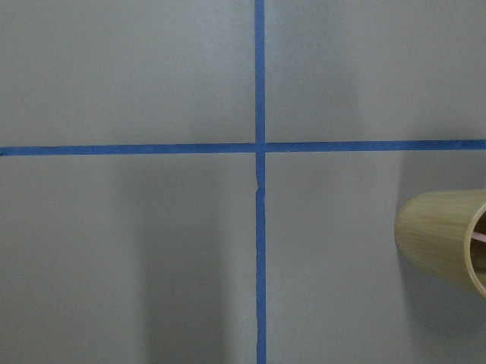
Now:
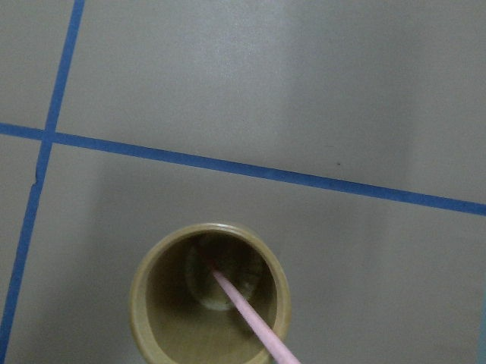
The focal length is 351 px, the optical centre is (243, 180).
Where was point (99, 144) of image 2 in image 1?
[305, 146]
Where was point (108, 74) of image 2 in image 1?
[300, 86]
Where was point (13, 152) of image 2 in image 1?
[234, 166]
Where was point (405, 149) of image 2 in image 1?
out of view
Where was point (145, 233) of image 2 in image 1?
[359, 213]
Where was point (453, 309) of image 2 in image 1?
out of view
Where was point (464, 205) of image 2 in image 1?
out of view
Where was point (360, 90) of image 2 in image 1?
out of view
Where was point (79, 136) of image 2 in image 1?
[286, 142]
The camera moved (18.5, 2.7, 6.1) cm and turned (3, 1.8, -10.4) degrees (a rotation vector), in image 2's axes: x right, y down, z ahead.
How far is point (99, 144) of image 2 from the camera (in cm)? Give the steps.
In image 1: (305, 146)
Lens distortion: small
Corrected for the turn = (305, 146) rotated by (-3, -1.8, 10.4) degrees = (297, 175)
Shift in x = 297 - 99 = 198 px
Pixels from centre = 297 - 243 = 54 px
Depth = (focal length * move right - pixels from centre * move ahead) / shift = (351 * 18.5 - 54 * 6.1) / 198 = (6493.5 - 329.4) / 198 = 6164.1 / 198 = 31.1 cm
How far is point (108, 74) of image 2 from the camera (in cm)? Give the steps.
In image 1: (300, 86)
Lens distortion: small
Corrected for the turn = (300, 86) rotated by (-3, -1.8, 10.4) degrees = (302, 116)
Shift in x = 302 - 108 = 194 px
Pixels from centre = 302 - 243 = 59 px
Depth = (focal length * move right - pixels from centre * move ahead) / shift = (351 * 18.5 - 59 * 6.1) / 194 = (6493.5 - 359.9) / 194 = 6133.6 / 194 = 31.6 cm
